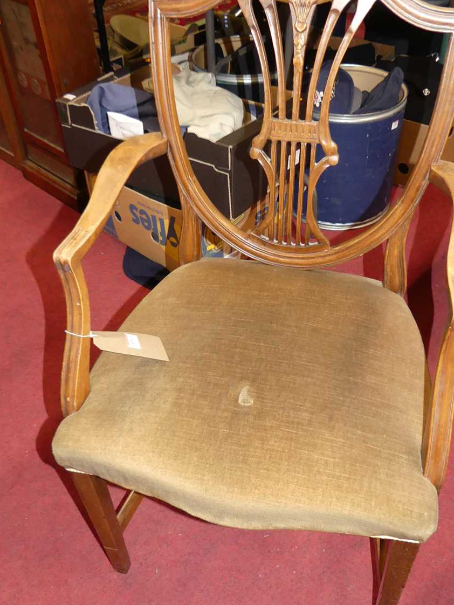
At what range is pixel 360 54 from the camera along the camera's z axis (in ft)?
7.59

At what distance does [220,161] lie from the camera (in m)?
1.50

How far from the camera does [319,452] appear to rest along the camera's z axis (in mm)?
796

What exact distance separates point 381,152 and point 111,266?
92 centimetres

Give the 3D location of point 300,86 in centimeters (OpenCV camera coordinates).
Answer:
(12, -34, 96)

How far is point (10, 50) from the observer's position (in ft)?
6.77

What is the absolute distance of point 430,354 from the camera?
1618 millimetres

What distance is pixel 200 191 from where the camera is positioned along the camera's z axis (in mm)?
1077

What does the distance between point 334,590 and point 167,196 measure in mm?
1097

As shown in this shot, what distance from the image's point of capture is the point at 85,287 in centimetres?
90

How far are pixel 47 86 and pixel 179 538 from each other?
1483 mm

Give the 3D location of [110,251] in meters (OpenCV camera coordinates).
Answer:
(-0.39, -0.17, 2.02)

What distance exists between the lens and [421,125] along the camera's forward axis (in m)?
2.09

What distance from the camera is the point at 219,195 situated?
1.55m

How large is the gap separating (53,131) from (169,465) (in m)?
1.67

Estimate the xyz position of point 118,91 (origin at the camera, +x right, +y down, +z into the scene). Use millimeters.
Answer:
(-308, -597, 1720)

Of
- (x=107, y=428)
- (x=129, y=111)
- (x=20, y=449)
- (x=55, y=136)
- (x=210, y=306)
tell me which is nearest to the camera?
(x=107, y=428)

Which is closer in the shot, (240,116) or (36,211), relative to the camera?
(240,116)

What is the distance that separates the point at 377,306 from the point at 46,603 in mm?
858

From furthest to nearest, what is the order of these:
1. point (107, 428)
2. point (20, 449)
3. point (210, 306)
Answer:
point (20, 449) > point (210, 306) > point (107, 428)

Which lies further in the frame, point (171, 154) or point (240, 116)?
point (240, 116)

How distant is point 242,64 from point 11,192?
3.30 feet

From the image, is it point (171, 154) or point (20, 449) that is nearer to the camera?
point (171, 154)
